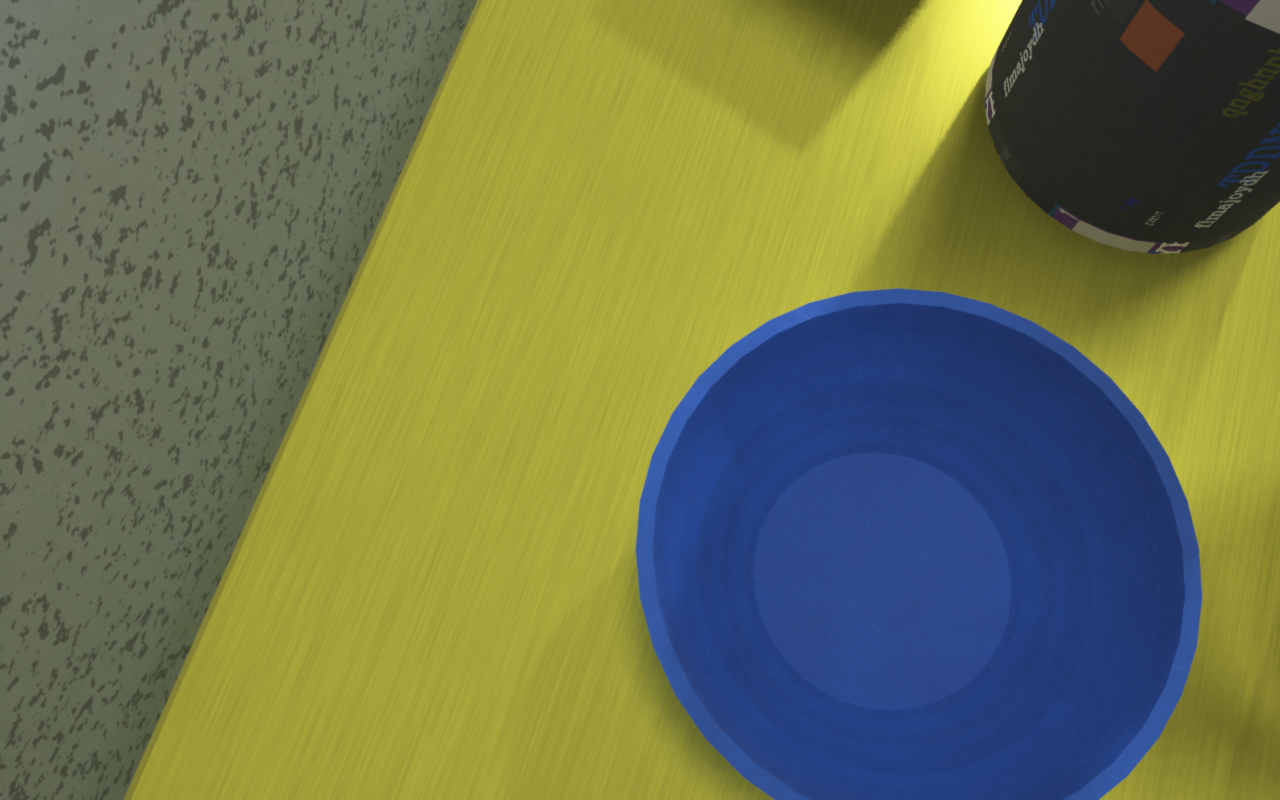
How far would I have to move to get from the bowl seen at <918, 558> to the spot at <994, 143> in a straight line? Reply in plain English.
distance from the bowl seen at <918, 558> to the spot at <994, 143> is roughly 97 millimeters
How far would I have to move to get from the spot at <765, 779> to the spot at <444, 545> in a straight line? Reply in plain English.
distance from the spot at <765, 779> to the spot at <444, 545> is roughly 83 millimeters
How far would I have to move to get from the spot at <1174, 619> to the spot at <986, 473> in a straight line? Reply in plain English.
distance from the spot at <1174, 619> to the spot at <986, 473> is roughly 47 millimeters
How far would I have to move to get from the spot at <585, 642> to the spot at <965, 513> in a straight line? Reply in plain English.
distance from the spot at <585, 642> to the spot at <965, 513> is roughly 82 millimeters
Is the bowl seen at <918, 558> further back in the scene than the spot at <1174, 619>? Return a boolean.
true
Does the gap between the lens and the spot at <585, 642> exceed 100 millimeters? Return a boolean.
true
